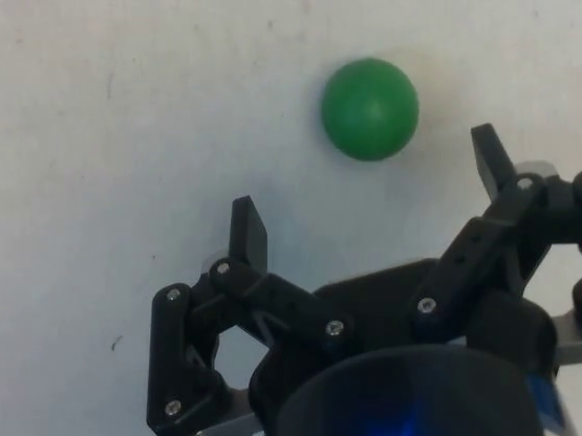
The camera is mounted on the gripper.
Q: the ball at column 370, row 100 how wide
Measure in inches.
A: 1.6 in
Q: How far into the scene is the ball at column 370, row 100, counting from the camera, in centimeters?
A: 26.8 cm
